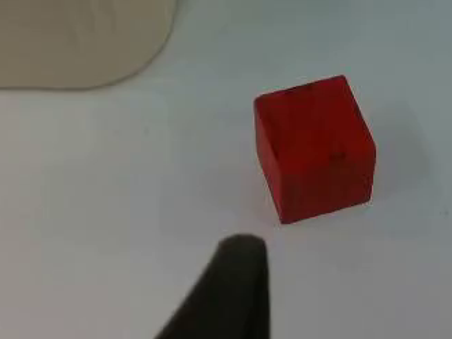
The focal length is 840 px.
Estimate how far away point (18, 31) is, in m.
0.427
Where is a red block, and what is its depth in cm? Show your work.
Position in the image: (314, 137)
Opposite edges: (299, 87), (332, 211)
Size in the image = √((332 - 299)² + (211 - 87)²) = 128 px
Actual size ≈ 6.5 cm
Depth = focal length · actual size / size in the image = 840 · 6.5 / 128 = 42.7 cm
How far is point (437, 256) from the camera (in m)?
0.411
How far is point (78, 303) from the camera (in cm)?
39.7
